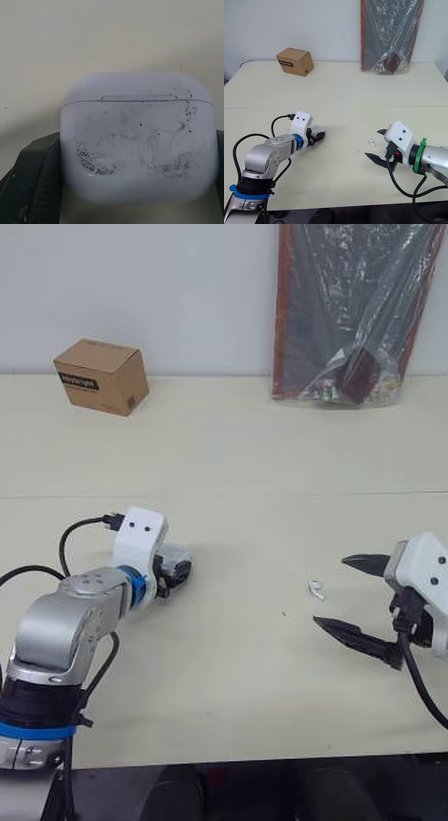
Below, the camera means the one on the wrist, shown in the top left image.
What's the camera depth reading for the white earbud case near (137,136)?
about 8.2 centimeters
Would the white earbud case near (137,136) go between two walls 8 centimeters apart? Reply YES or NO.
YES
